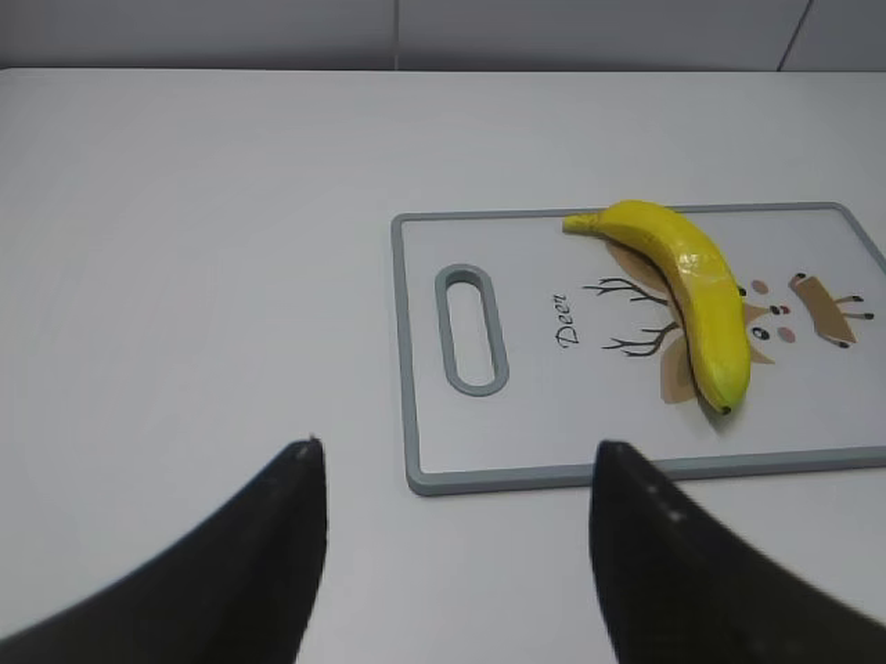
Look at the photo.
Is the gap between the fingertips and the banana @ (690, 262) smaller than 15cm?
Nope

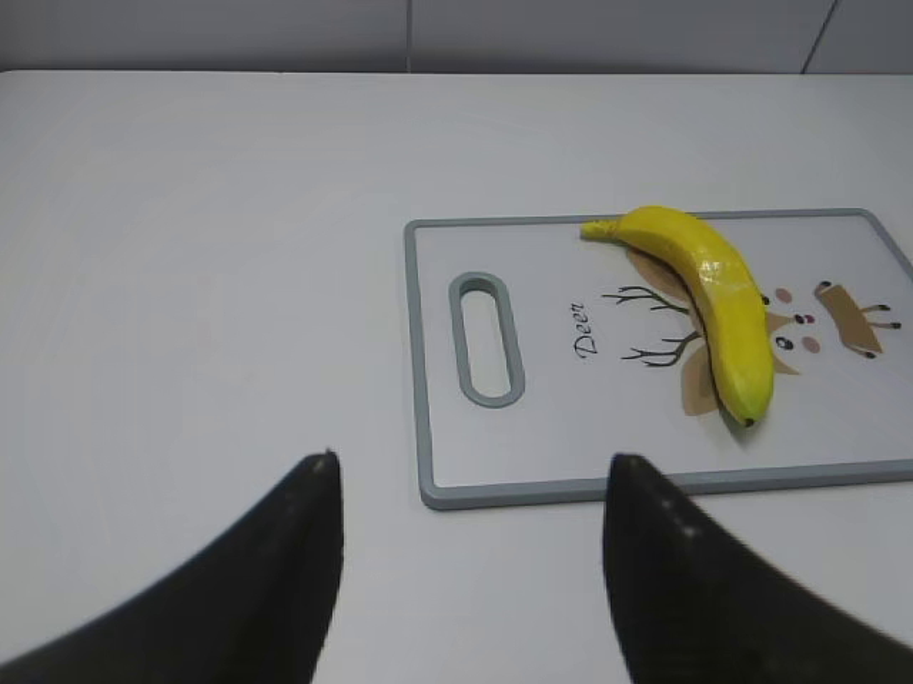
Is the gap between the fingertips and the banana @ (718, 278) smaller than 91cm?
Yep

